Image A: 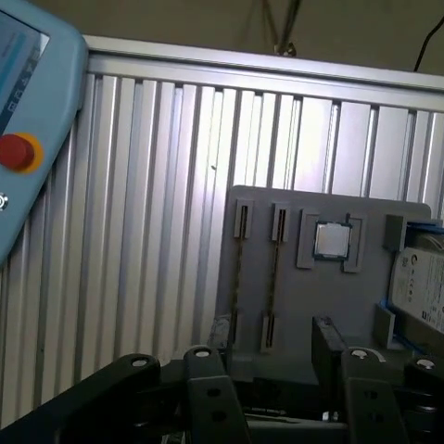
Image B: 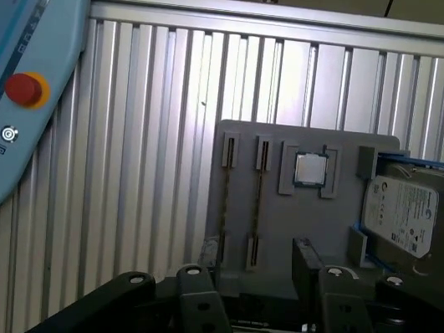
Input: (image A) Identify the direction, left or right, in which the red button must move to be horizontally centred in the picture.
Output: right
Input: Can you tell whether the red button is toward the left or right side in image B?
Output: left
